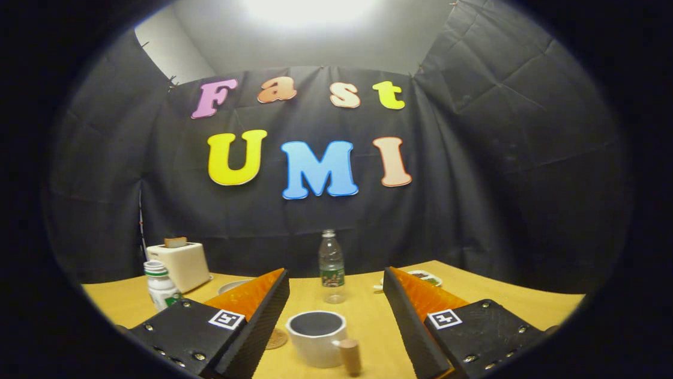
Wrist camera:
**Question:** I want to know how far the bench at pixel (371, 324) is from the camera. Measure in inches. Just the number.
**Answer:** 11.1

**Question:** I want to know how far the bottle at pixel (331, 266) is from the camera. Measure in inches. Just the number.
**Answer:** 16.4

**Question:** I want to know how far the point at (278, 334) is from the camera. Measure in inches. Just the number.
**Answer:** 9.6

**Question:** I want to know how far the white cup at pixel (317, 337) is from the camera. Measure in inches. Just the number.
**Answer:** 6.1

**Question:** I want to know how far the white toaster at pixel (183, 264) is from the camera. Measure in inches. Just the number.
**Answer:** 15.5

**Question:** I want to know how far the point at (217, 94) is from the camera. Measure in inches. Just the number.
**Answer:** 35.6

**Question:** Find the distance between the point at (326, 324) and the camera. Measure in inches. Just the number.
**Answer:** 8.3

